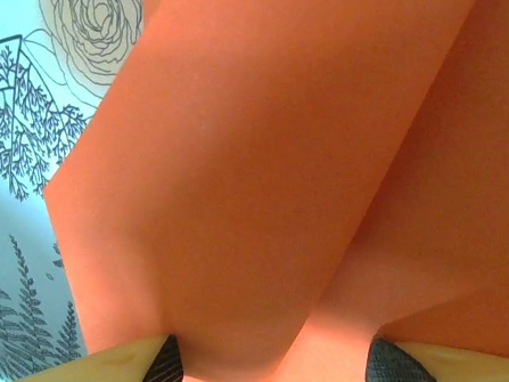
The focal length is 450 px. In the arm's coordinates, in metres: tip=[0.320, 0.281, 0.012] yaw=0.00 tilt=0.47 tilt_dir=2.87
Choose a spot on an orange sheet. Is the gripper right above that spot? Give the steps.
Orange sheet: pixel (232, 212)
Where the gripper would land: (289, 352)
Error right in the image ≈ -0.006 m
Error up in the image ≈ 0.034 m
Image right, in the arm's axes = (cos(yaw), sin(yaw)) = (cos(0.00), sin(0.00)) = (1.000, 0.000)
Image up, in the arm's axes = (-sin(yaw), cos(yaw)) = (0.000, 1.000)
Move = error right × image right + error up × image up = -0.006 × (1.000, 0.000) + 0.034 × (0.000, 1.000) = (-0.006, 0.034) m
Target = tip + move = (0.320, 0.281) + (-0.006, 0.034) = (0.314, 0.315) m
Length of the move = √((-0.006)² + 0.034²) = 0.035 m
Lined up (within 0.02 m)? 0.035 ≥ 0.02, so no
